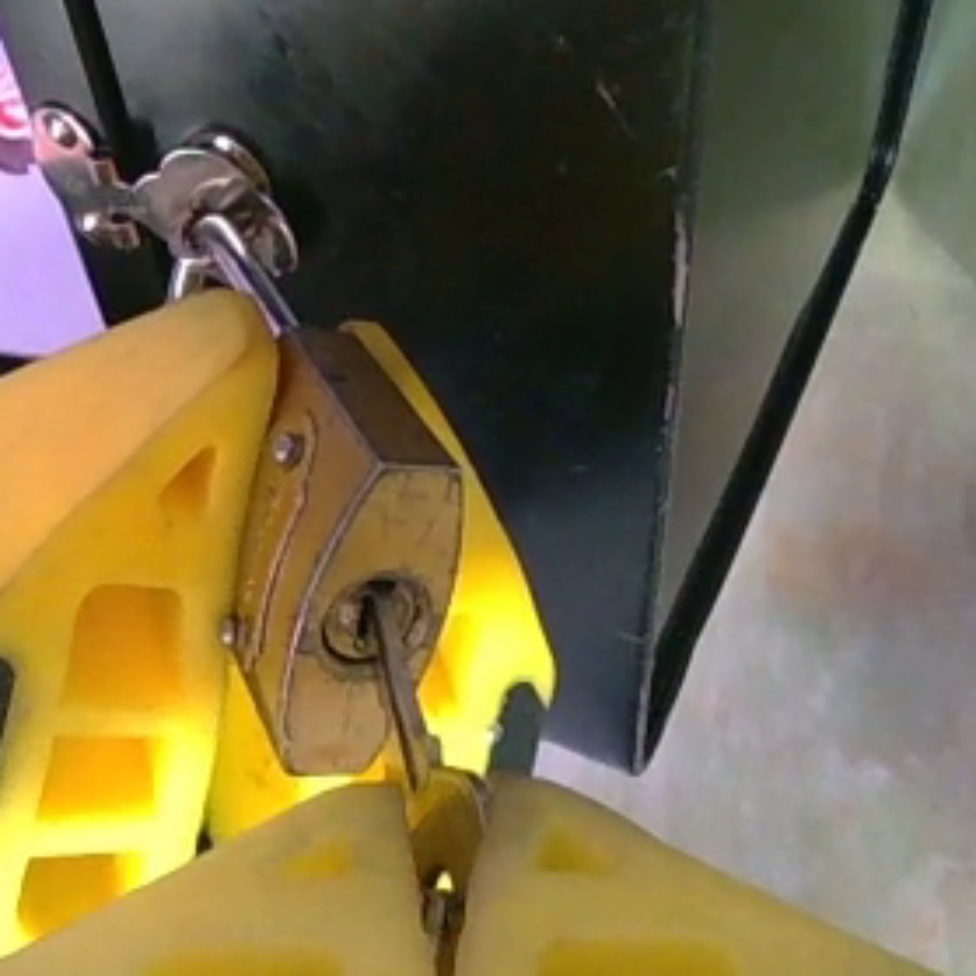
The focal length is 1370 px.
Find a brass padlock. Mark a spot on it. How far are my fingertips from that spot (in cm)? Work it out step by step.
Where the fingertips would meet: pixel (441, 861), depth ≈ 9.3 cm
Brass padlock: pixel (348, 571), depth ≈ 10.4 cm
Ahead = object depth - fingertip depth = 10.4 - 9.3 = 1.1 cm
Right of the fingertips ≈ -0.7 cm
Down from the fingertips ≈ -1.8 cm
Distance = sqrt(ahead^2 + right^2 + down^2) = sqrt(1.1^2 + (-0.7)^2 + (-1.8)^2) = 2.2 cm
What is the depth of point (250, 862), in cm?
8.0
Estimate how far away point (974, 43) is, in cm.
29.2
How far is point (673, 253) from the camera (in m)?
0.146
